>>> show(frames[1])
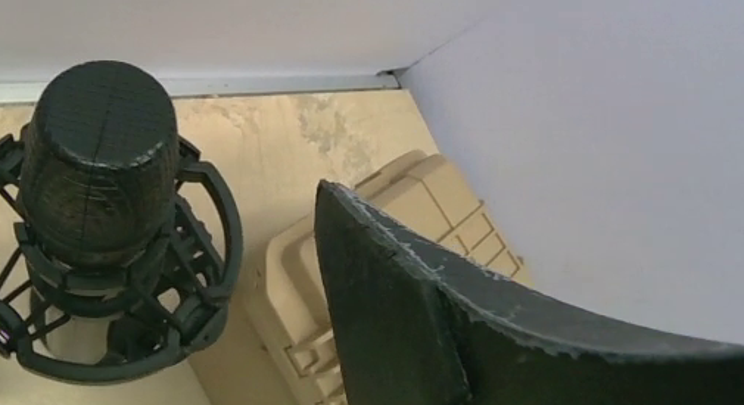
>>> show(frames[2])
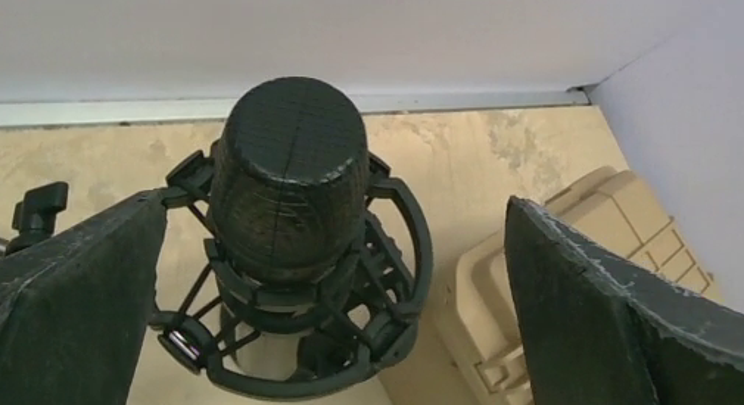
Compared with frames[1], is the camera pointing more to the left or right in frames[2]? left
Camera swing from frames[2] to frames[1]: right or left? right
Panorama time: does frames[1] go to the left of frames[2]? no
